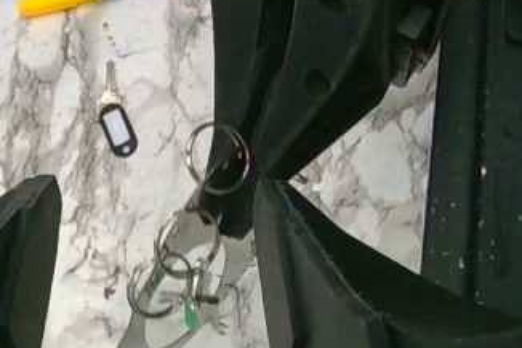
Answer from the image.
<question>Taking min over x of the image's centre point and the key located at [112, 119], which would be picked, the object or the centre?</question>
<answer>the object</answer>
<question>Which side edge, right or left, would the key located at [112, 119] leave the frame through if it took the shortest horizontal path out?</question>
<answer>left</answer>
